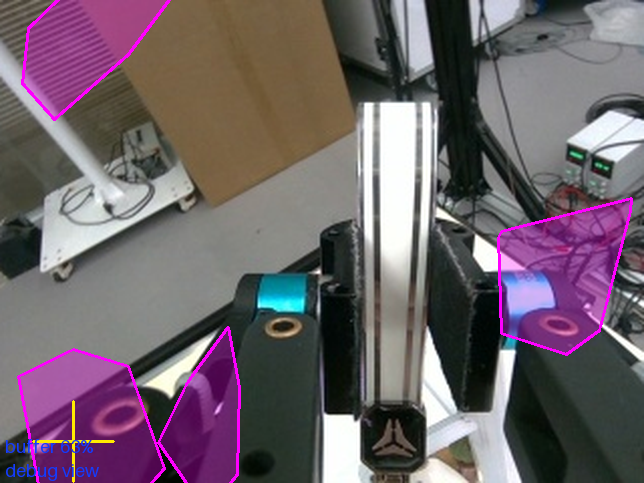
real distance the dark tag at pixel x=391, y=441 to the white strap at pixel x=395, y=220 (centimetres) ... 5
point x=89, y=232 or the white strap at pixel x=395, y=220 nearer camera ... white strap at pixel x=395, y=220
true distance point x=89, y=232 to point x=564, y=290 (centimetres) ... 208
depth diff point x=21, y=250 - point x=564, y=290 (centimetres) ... 187
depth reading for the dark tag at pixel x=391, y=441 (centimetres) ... 9
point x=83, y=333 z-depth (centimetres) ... 159
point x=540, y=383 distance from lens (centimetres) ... 6
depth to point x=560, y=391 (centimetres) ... 5
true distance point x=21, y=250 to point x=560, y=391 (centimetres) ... 231
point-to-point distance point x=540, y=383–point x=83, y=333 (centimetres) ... 178
